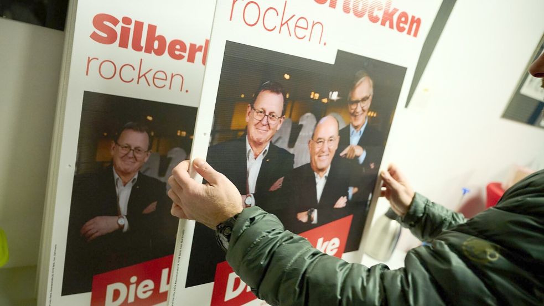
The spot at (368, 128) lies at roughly 1020 mm from the camera.
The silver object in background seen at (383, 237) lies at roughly 1465 mm from the camera.
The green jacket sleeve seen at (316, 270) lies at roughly 699 mm from the camera.
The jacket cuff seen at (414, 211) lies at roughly 1107 mm from the camera.
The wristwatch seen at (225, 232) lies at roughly 743 mm from the camera.
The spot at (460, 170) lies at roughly 1767 mm from the camera.
